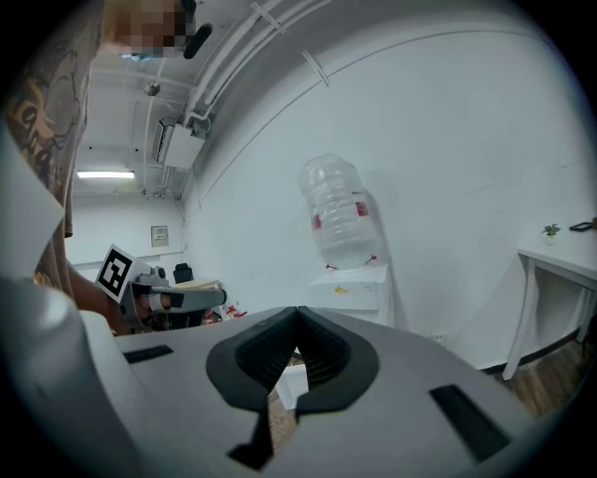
Q1. Estimate how far from the lens the spot at [239, 223] is. Use a full sentence.
A1. Relative to the camera, the spot at [239, 223] sits at a depth of 1.43 m.

Q2. Find the distance between the spot at [240, 251] and the spot at [405, 298]. Use a full sentence.
A2. Taking depth into account, the spot at [240, 251] and the spot at [405, 298] are 1.47 m apart.

Q3. So how far away from us is the spot at [240, 251] in this picture? Use a full sentence.
A3. The camera sees the spot at [240, 251] at a depth of 1.45 m.

